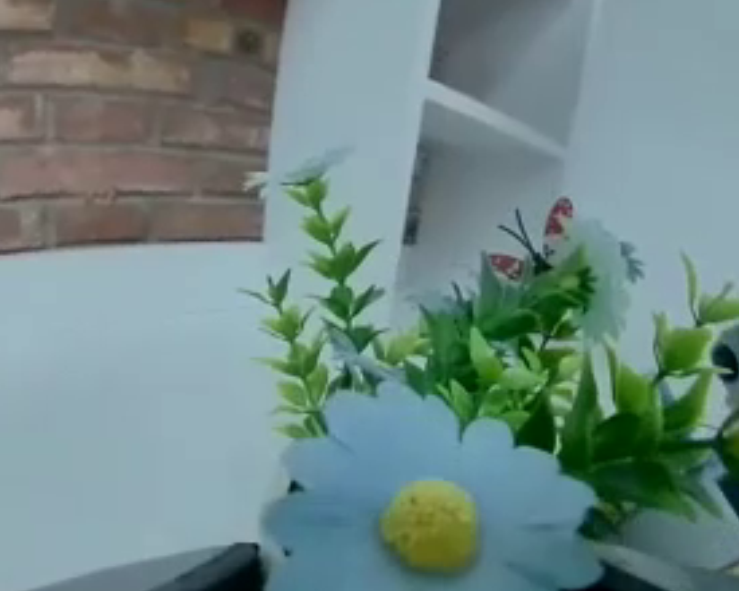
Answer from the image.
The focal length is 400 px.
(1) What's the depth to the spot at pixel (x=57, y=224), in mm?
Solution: Its depth is about 415 millimeters.
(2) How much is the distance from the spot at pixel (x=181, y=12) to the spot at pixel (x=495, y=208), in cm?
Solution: About 47.9 centimeters.
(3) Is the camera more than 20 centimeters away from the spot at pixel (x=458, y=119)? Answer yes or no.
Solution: yes
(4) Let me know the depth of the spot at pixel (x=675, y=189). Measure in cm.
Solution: 38.8 centimeters, roughly.
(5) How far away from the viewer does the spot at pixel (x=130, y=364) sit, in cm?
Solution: Looks like 33.9 centimeters.
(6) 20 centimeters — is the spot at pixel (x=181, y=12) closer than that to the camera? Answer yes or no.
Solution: no
